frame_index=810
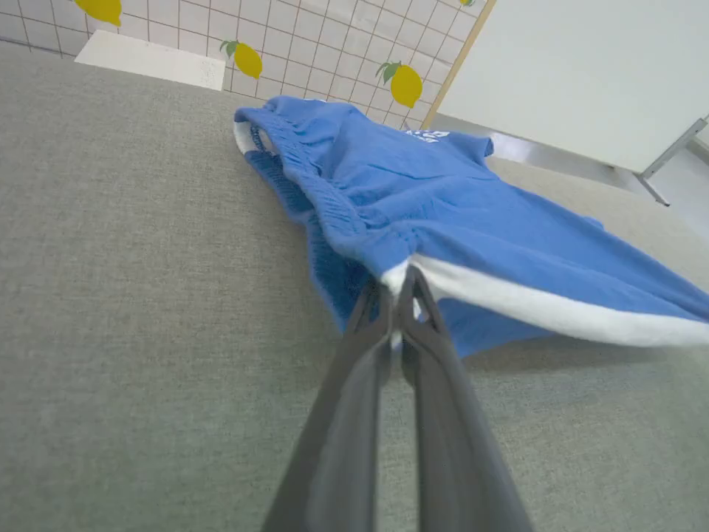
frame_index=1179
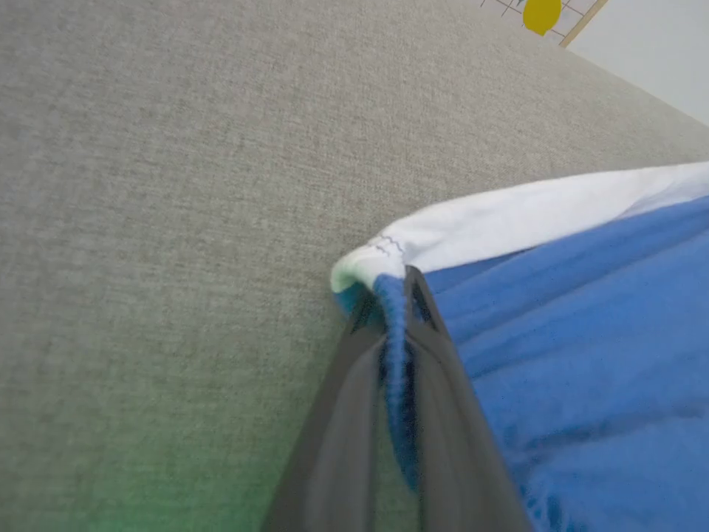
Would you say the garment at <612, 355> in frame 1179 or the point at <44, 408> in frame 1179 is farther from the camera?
garment at <612, 355> in frame 1179
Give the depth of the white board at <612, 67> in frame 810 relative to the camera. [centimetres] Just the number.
98.4
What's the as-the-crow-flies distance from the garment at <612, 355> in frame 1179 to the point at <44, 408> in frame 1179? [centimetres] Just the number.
17.3
